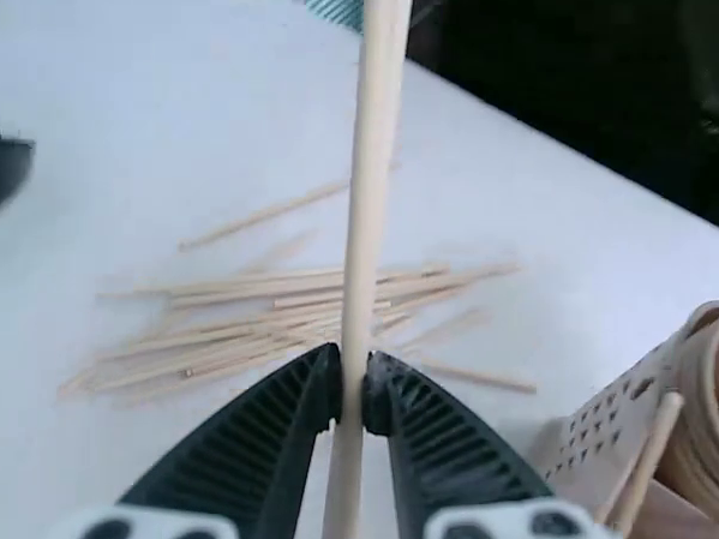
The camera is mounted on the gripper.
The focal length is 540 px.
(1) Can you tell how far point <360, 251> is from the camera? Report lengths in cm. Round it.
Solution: 13 cm.
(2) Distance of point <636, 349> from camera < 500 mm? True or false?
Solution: True.
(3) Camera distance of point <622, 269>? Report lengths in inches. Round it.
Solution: 16 in.
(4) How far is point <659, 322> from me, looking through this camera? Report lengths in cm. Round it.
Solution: 40 cm.
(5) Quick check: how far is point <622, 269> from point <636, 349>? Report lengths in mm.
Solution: 64 mm.
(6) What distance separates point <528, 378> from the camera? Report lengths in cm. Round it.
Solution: 37 cm.
